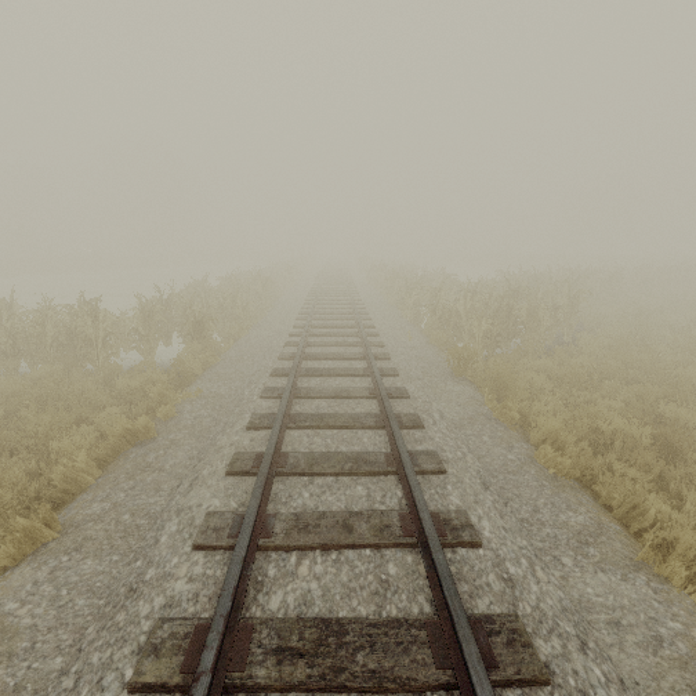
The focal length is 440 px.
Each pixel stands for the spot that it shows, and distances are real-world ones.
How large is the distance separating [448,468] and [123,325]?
10.5m

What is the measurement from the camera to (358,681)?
8.66ft

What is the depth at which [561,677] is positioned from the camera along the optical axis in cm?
275

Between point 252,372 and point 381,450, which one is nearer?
point 381,450

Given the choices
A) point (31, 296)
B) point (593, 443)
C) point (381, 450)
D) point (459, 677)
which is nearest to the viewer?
point (459, 677)

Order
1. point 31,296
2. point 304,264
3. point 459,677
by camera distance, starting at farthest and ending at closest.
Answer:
1. point 304,264
2. point 31,296
3. point 459,677

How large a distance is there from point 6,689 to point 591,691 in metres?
3.58

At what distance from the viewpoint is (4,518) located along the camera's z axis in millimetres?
4689

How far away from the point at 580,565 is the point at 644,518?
1.62 metres

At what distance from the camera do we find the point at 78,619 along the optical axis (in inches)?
129

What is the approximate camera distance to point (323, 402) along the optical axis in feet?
23.7

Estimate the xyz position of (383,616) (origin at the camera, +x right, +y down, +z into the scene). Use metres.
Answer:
(0.25, 1.90, 3.17)

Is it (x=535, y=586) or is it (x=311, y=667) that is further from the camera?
(x=535, y=586)

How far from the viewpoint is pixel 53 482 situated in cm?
525

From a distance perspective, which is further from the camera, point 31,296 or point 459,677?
point 31,296

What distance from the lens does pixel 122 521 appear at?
4.40 metres

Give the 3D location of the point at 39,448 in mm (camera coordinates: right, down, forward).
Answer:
(-4369, 1414, 6216)

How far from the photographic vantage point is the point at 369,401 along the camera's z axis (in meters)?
7.33

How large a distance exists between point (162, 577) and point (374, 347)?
26.3 feet

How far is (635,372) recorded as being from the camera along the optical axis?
1000 cm

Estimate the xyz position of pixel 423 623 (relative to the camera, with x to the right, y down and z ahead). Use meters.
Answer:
(0.51, 1.87, 3.04)
